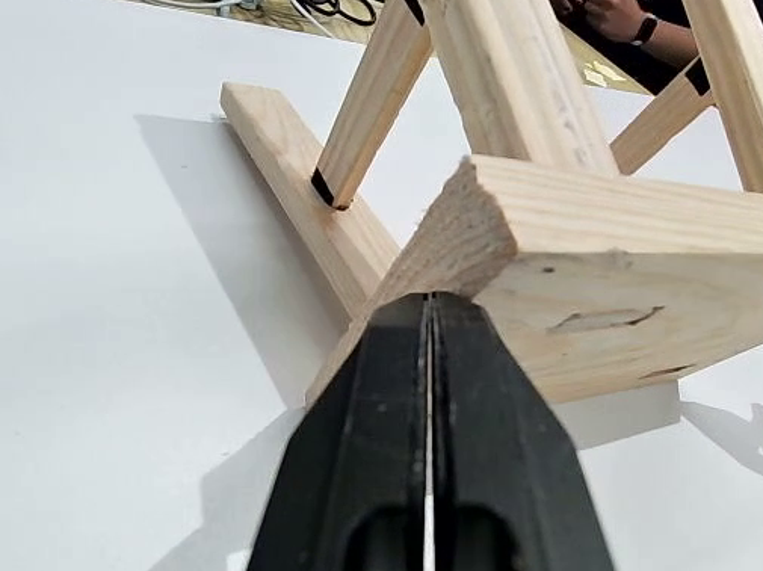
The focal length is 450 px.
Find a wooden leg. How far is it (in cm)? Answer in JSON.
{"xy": [679, 106], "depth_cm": 21.3}
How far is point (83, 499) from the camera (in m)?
0.14
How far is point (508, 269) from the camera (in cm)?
8.8
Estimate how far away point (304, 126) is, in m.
0.28
